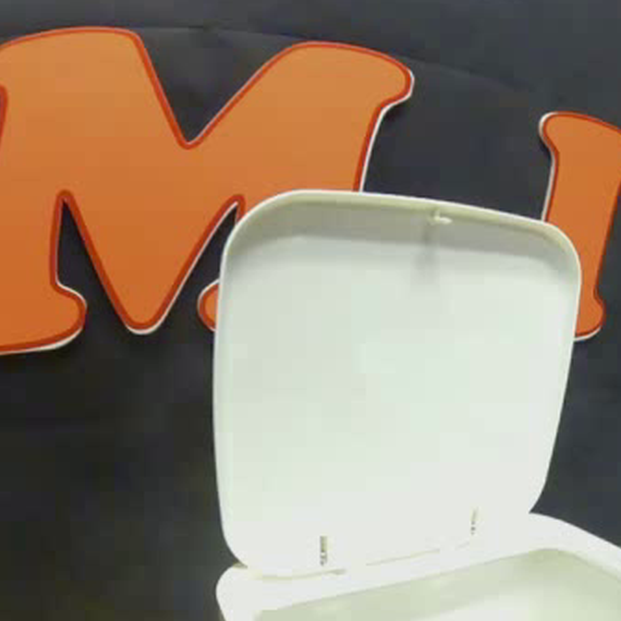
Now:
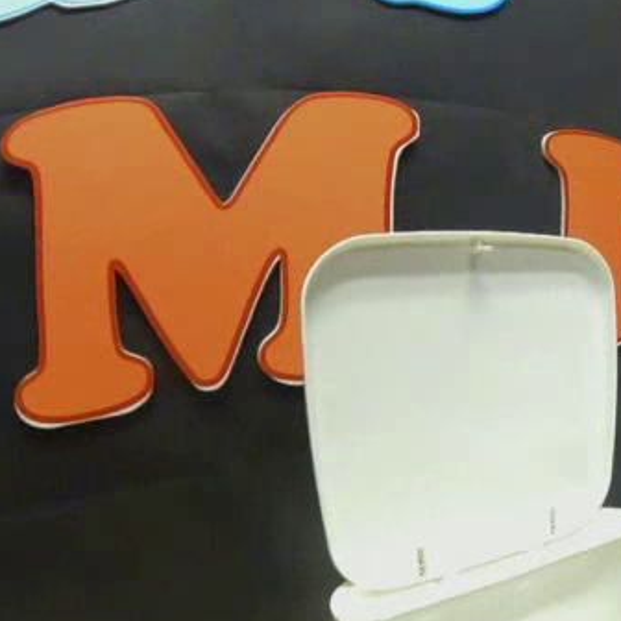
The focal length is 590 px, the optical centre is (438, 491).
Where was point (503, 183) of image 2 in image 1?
[490, 158]
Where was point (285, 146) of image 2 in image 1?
[265, 91]
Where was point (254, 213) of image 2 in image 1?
[218, 156]
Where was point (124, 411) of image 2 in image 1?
[50, 347]
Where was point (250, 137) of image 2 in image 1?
[231, 79]
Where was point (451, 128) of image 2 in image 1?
[447, 94]
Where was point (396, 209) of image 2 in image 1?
[369, 170]
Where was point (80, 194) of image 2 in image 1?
[43, 121]
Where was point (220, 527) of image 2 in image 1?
[132, 480]
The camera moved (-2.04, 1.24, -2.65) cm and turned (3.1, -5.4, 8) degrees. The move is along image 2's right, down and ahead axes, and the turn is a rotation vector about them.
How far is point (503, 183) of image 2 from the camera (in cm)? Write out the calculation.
Same point in image 1: (490, 158)
Lens distortion: too large to triangulate
Depth by eye ≈ 52.5 cm
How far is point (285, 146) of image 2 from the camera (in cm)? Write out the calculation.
Same point in image 1: (265, 91)
Lens distortion: too large to triangulate
Depth by eye ≈ 42.1 cm
